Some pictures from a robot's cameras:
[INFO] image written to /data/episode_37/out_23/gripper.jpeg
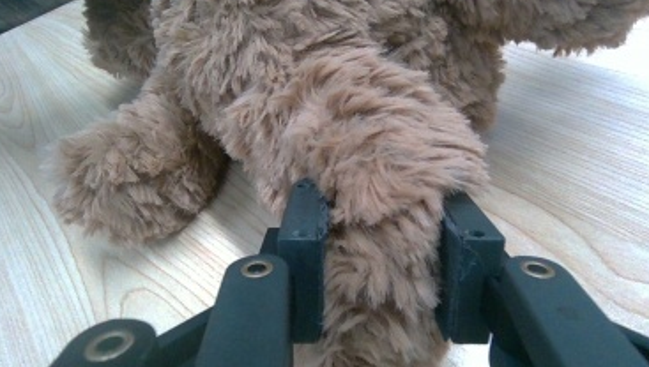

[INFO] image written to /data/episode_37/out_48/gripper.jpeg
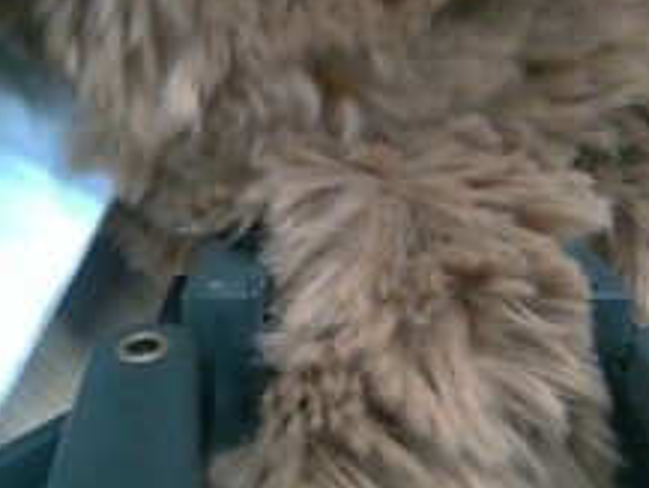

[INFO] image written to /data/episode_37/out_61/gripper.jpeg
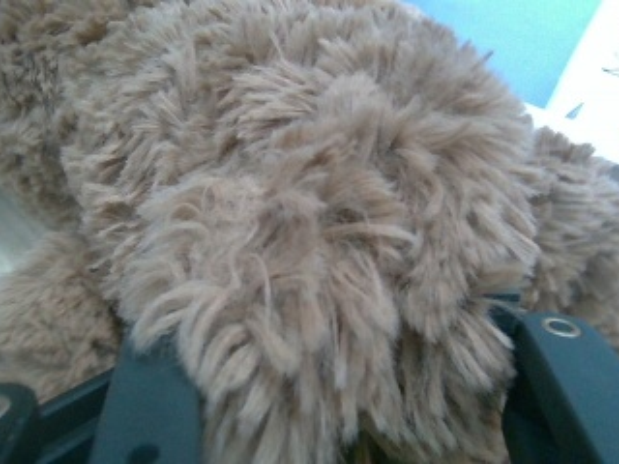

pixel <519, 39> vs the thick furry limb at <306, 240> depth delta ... 57 in
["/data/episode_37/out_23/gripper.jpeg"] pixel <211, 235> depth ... 7 in
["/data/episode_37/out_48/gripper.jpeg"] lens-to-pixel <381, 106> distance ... 3 in
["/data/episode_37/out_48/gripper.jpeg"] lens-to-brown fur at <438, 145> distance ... 3 in
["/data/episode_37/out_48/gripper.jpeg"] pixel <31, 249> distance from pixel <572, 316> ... 3 in
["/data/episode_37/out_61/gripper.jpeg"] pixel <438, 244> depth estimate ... 3 in
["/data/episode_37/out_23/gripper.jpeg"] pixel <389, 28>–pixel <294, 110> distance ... 2 in
